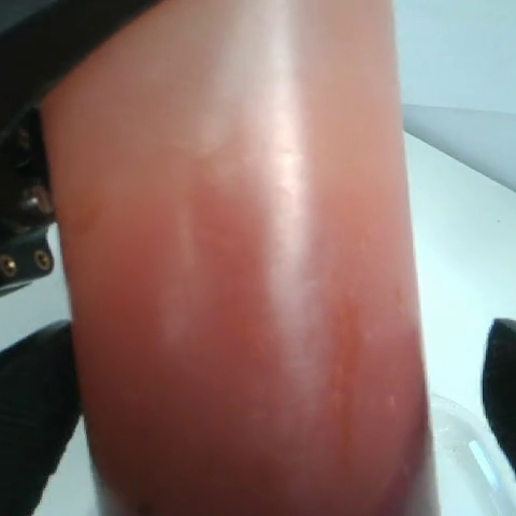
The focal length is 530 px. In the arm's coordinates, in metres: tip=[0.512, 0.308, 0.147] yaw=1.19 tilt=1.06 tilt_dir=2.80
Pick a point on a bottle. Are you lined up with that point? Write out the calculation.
Bottle: at (225, 142)
Where the gripper would land if lowered straight down: (283, 384)
Gap right in the picture ≈ -0.006 m
Gap up in the picture ≈ 0.007 m
Picture right, in the arm's axes = (cos(yaw), sin(yaw)) = (cos(1.19), sin(1.19)) = (0.372, 0.928)
Picture up, in the arm's axes = (-sin(yaw), cos(yaw)) = (-0.928, 0.372)
Move = gap right · picture right + gap up · picture up = -0.006 · (0.372, 0.928) + 0.007 · (-0.928, 0.372) = (-0.009, -0.003) m
Target = tip + move = (0.512, 0.308) + (-0.009, -0.003) = (0.503, 0.305) m
Length of the move = √((-0.009)² + (-0.003)²) = 0.009 m
Lined up (within 0.02 m)? 0.009 < 0.02, so yes
